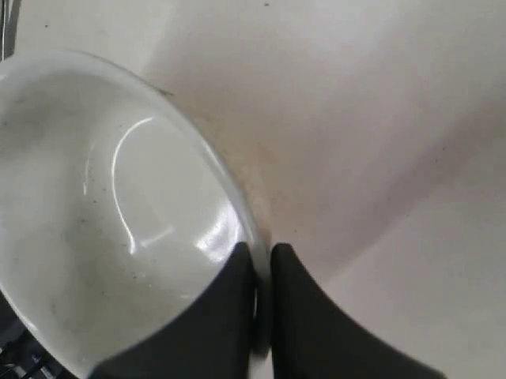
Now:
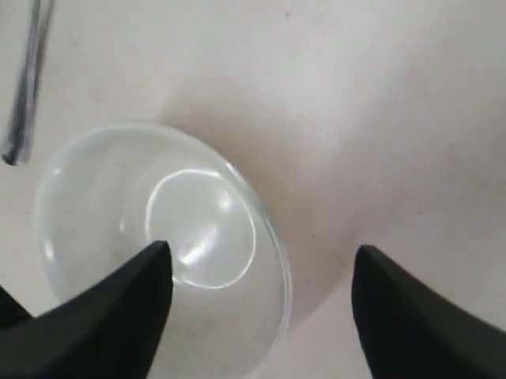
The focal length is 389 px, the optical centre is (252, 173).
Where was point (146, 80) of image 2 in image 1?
[117, 57]
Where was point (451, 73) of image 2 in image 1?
[456, 63]
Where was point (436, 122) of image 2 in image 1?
[435, 120]
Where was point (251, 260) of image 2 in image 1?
hidden
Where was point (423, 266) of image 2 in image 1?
[411, 268]
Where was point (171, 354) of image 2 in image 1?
hidden
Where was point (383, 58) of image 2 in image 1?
[378, 42]
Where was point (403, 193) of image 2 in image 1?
[394, 193]
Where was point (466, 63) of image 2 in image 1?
[474, 53]
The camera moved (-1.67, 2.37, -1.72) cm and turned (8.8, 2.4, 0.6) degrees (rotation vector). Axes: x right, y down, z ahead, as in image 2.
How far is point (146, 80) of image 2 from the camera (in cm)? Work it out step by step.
In image 1: (117, 57)
Lens distortion: small
Corrected for the turn = (117, 57) rotated by (-8.8, -2.4, -0.6) degrees = (102, 120)
Parallax in x = 102 - 146 = -44 px
Pixels from centre = 102 - 252 = -150 px
Depth = (focal length · move right - pixels from centre · move ahead) / parallax = (389 · (-1.67) - (-150) · (-1.72)) / (-44) = (-649.63 - 258) / (-44) = -907.63 / (-44) = 20.6 cm
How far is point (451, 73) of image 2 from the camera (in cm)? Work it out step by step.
In image 1: (456, 63)
Lens distortion: small
Corrected for the turn = (456, 63) rotated by (-8.8, -2.4, -0.6) degrees = (429, 125)
Parallax in y = 125 - 73 = 52 px
Pixels from centre = 125 - 173 = -48 px
Depth = (focal length · move down - pixels from centre · move ahead) / parallax = (389 · 2.37 - (-48) · (-1.72)) / 52 = (921.93 - 82.56) / 52 = 839.37 / 52 = 16.1 cm
